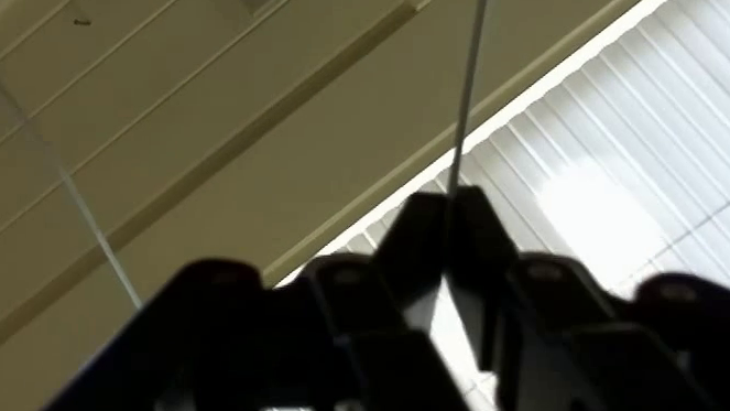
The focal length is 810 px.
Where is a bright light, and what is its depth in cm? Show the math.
Location: (595, 213)
Endpoints: (569, 245), (629, 194)
Apparent size = √((629 - 569)² + (245 - 194)²) = 79 px
Physical size ≈ 7.2 cm
Distance from the camera = focal length × physical size / apparent size = 810 × 7.2 / 79 = 73.8 cm
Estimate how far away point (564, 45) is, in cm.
76.4
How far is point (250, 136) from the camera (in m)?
0.840
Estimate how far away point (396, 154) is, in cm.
78.6
